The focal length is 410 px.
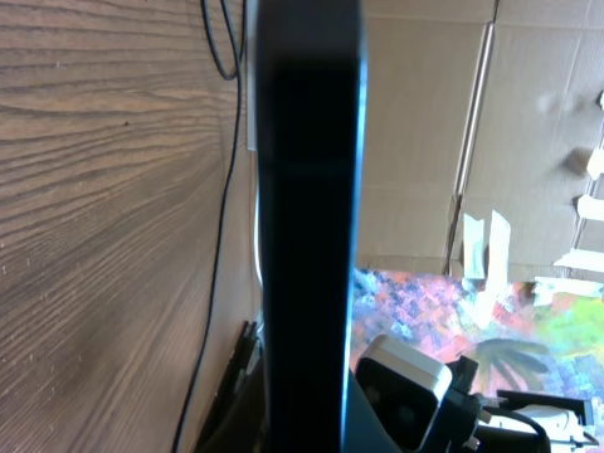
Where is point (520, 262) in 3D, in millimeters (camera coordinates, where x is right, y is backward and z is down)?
(559, -1032, 92)

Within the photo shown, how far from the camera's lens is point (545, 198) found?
96.5 centimetres

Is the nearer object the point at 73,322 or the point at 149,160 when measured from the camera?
the point at 73,322

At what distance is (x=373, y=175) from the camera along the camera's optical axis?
980 mm

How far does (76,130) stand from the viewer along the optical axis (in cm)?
19.9

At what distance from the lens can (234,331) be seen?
592mm

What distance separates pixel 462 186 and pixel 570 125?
0.266 m

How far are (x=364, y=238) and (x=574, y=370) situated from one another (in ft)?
2.398

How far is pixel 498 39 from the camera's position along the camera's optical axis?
85.3cm

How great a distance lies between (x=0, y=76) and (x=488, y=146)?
95.9 cm

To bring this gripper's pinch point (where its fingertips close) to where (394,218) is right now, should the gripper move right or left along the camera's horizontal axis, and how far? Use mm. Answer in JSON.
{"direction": "right", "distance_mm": 230}

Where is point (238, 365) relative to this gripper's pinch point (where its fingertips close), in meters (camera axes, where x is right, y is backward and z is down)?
(-0.090, -0.484, 0.163)

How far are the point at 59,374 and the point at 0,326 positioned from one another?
5.1 centimetres

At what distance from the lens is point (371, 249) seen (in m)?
1.053

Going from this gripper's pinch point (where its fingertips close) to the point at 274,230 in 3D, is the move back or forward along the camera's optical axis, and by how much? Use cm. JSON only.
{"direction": "back", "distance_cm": 4.6}

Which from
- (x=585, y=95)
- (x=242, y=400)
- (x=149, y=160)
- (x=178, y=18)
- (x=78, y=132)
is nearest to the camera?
(x=242, y=400)

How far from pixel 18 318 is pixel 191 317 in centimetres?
23.1

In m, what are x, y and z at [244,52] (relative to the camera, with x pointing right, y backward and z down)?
(-0.072, -0.515, -0.219)

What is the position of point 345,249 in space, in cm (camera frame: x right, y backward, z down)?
(0.5, -5.0, 0.3)

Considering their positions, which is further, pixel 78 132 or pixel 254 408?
pixel 78 132

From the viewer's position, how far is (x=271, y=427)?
60 millimetres

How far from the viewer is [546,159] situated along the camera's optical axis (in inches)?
36.66

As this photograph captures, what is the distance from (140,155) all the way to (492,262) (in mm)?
983

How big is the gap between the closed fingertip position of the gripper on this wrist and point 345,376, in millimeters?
40

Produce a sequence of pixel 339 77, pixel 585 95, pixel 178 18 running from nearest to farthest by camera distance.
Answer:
pixel 339 77 → pixel 178 18 → pixel 585 95

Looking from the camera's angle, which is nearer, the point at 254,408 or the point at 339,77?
the point at 339,77

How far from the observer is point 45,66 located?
0.571 feet
